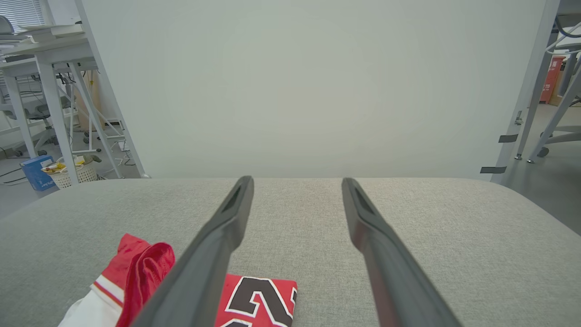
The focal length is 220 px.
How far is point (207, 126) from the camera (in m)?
0.73
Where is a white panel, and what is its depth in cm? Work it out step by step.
Position in the image: (317, 90)
Opposite edges: (114, 90), (520, 90)
Span in pixels = 520 - 114 = 406 px
Real span: about 118.6 cm
Depth = focal length * real span / span in pixels = 220 * 118.6 / 406 = 64.3 cm
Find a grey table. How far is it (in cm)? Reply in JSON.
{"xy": [453, 236], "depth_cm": 29.6}
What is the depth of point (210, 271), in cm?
6.6
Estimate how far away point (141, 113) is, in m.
0.76
